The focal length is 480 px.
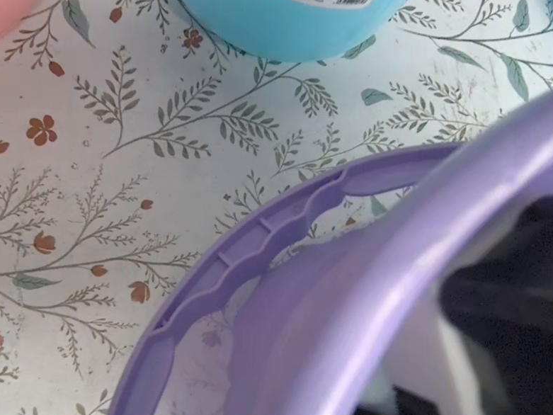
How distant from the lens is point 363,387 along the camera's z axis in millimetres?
63

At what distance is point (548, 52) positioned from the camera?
40.9 cm

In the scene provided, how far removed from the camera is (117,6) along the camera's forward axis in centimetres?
29.4

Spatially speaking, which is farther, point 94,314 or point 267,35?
point 267,35

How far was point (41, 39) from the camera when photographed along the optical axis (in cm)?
27.2

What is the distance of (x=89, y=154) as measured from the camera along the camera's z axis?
26.2cm

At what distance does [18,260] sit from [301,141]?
0.179 meters

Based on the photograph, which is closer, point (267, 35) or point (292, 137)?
point (267, 35)

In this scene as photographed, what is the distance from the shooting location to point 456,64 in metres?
0.373

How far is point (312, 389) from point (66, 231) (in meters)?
0.219

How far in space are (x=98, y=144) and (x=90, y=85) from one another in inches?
1.36

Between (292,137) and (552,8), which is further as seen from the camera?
(552,8)

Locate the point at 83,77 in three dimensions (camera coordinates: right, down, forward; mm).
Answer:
(-113, -70, 274)

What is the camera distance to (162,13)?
303 mm

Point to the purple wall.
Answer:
(316, 314)

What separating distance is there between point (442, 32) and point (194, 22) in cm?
18.4

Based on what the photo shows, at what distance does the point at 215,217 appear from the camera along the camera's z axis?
0.277 m

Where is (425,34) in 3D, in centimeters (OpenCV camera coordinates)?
(10.4, -11.4, 37.2)
